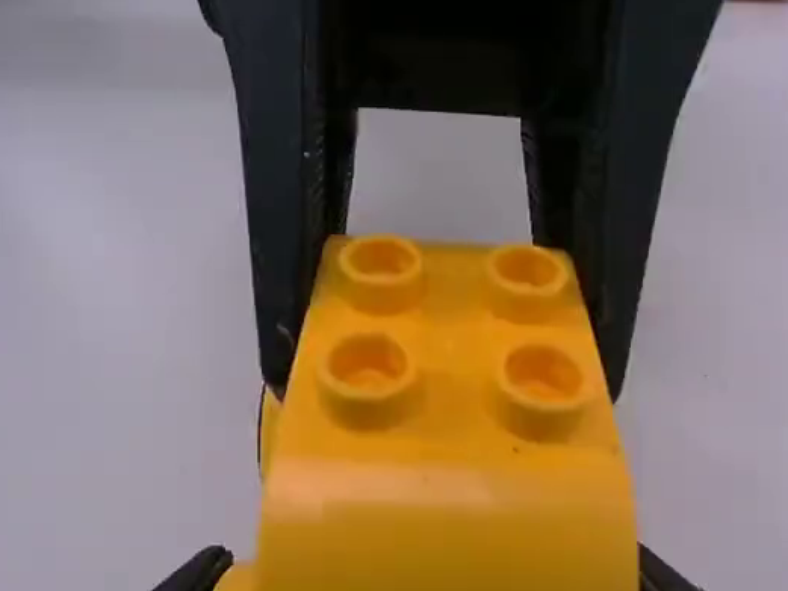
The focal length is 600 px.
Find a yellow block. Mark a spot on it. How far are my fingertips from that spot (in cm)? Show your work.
Where the fingertips would meet: at (425, 577), depth ≈ 9.5 cm
Yellow block: at (446, 564), depth ≈ 5.3 cm
Ahead = object depth − fingertip depth = 5.3 − 9.5 = -4.2 cm
Right of the fingertips ≈ 0.2 cm
Down from the fingertips ≈ -1.7 cm
Straight-line distance = √(ahead² + right² + down²) = √((-4.2)² + 0.2² + (-1.7)²) = 4.5 cm
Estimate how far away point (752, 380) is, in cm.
14.6
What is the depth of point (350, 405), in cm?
5.8
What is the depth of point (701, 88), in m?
0.272
